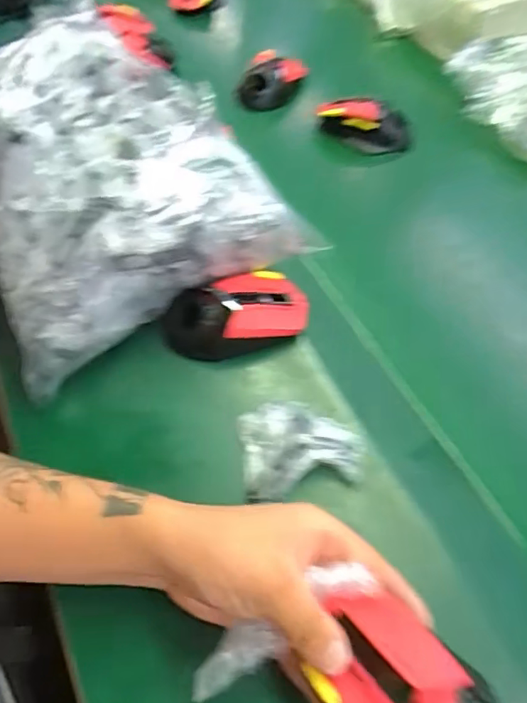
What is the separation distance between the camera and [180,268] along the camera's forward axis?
41.8 centimetres

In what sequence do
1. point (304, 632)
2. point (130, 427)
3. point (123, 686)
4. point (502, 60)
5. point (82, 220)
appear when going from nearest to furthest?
point (304, 632) → point (123, 686) → point (82, 220) → point (130, 427) → point (502, 60)

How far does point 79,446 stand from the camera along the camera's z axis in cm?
41.6

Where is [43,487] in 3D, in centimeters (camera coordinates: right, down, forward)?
(-13.4, 8.3, 32.1)

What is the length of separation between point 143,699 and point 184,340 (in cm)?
25.7

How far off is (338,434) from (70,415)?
21.5 centimetres

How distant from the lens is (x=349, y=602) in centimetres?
30.4

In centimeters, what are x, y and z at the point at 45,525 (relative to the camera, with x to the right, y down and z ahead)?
(-12.7, 10.1, 30.9)

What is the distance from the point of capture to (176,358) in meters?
0.455

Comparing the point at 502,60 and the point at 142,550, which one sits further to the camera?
the point at 502,60

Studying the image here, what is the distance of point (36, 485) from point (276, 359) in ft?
0.710

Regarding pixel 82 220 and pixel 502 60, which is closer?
pixel 82 220

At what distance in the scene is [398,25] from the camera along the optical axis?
784 millimetres

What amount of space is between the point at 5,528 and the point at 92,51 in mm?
413

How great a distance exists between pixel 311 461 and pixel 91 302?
0.199 m

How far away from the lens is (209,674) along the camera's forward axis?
294 mm

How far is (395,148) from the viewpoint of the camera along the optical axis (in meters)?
0.634

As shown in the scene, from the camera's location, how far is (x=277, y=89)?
0.661m

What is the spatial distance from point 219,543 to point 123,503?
0.209ft

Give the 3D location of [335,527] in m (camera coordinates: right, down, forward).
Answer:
(0.043, 0.105, 0.322)

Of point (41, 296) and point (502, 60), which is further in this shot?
point (502, 60)

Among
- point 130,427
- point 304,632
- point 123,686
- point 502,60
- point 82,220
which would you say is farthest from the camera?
point 502,60

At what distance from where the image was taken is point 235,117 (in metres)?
0.687
